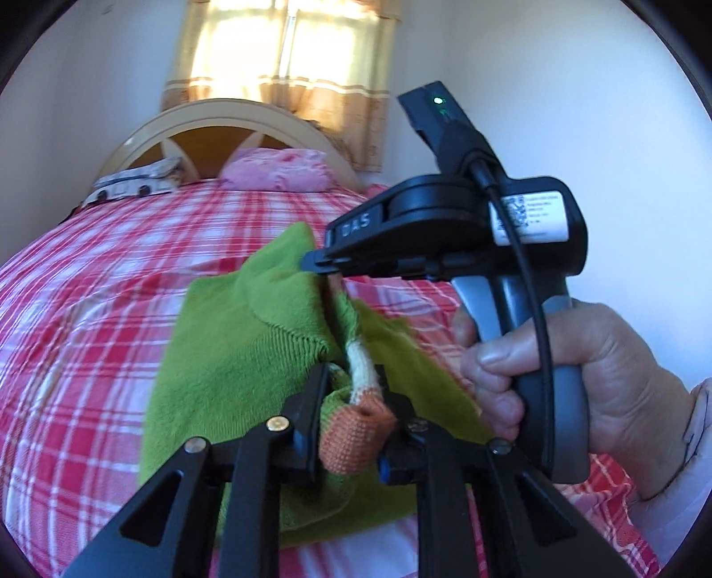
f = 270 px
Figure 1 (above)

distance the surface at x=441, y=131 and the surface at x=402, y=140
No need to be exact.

1.87 metres

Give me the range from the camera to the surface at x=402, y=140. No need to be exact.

1.63 metres

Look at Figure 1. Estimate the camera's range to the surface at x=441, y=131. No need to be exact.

0.12 metres

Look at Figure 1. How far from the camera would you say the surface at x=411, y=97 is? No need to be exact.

0.13 metres

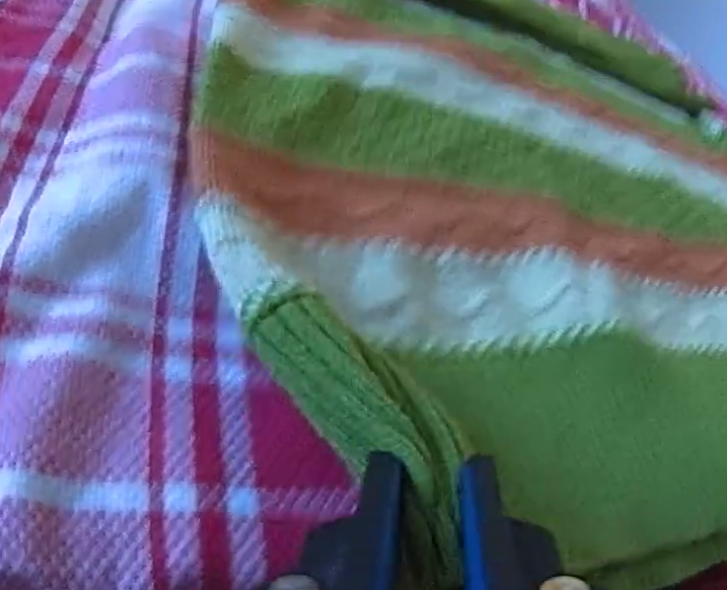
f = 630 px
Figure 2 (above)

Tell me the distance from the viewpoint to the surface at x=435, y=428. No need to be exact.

0.12 metres

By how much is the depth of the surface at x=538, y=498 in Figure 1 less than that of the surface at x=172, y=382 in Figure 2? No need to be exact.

0.10 metres

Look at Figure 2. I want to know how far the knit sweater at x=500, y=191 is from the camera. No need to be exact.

0.22 metres

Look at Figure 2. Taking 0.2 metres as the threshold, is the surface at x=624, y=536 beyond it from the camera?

nope

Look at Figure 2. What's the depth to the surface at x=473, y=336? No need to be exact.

0.17 metres

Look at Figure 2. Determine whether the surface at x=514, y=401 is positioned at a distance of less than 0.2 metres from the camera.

yep

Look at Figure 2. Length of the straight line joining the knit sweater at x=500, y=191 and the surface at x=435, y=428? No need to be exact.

0.12 metres

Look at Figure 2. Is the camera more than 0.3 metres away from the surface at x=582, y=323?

nope

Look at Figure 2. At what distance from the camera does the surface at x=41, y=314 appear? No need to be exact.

0.14 metres

